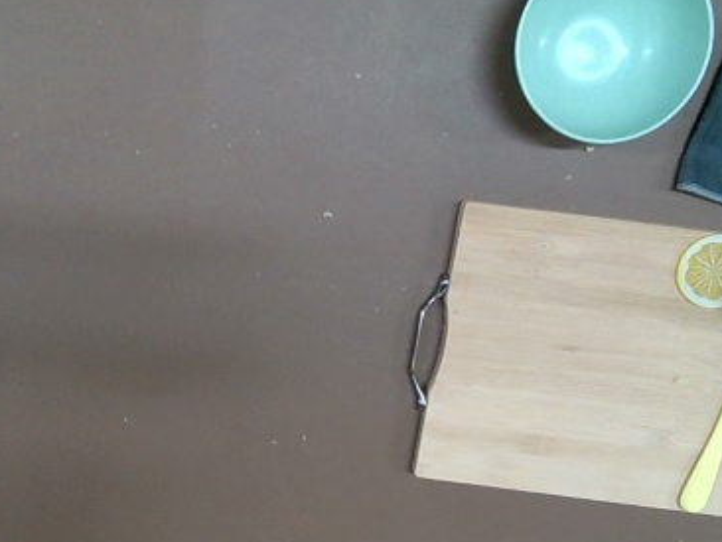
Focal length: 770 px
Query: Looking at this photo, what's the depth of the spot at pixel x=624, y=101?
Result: I'd estimate 23.6 in.
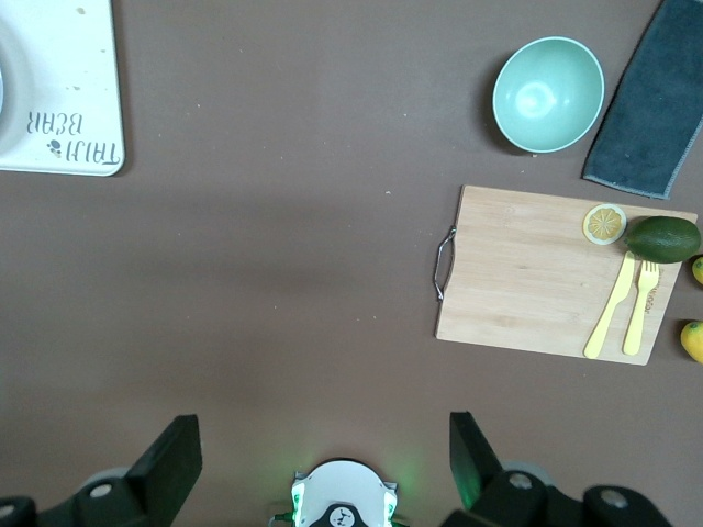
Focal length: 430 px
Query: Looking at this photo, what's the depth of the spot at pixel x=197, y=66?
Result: I'd estimate 22.9 in.
